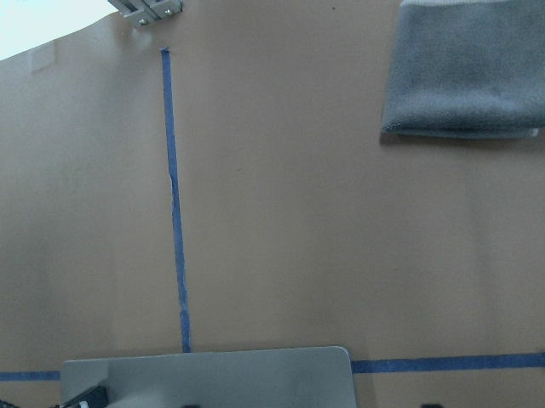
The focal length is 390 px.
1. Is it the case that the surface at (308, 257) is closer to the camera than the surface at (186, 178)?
yes
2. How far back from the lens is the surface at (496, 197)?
30.8 cm
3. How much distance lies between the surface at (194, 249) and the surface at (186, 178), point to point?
7.3 cm
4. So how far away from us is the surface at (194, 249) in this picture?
39.1 cm
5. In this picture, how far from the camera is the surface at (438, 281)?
31.3 cm
